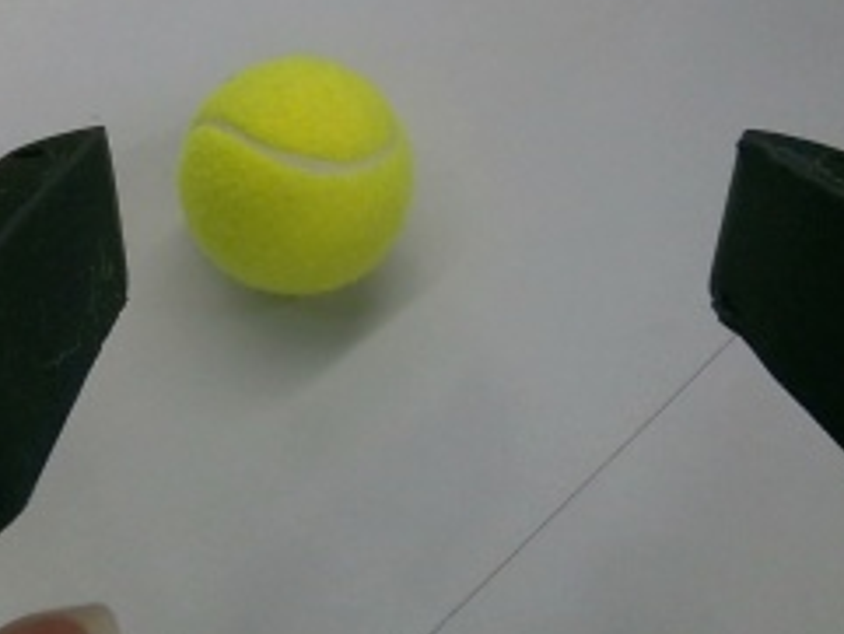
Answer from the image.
Question: Is the yellow tennis ball's width under 100 millimetres? True or false?
Answer: true

Question: How far does the yellow tennis ball lie from the point of view of this shot? Measure in millimetres. Tell me briefly.
Answer: The yellow tennis ball has a depth from the camera of 188 millimetres.

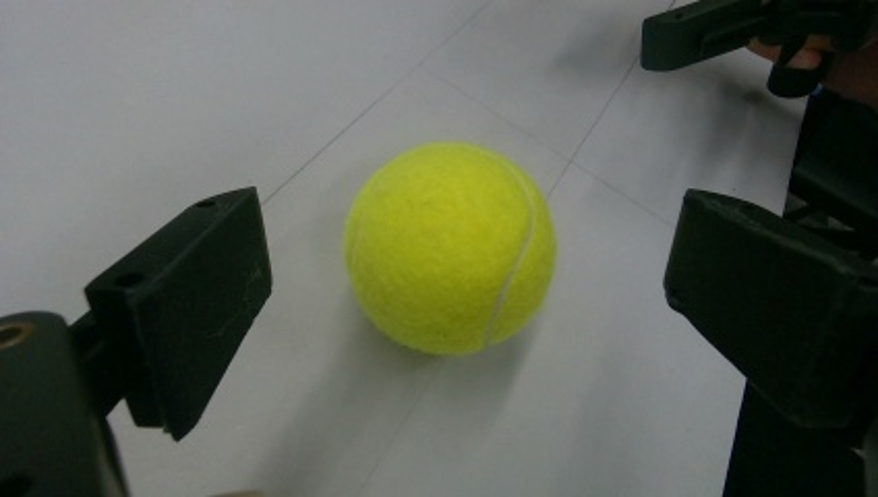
Question: Is the ball's width under 30 millimetres? True or false?
Answer: false

Question: How far does the ball lie from the point of view of this shot? Measure in millimetres. Tell me briefly.
Answer: The ball has a depth from the camera of 116 millimetres.

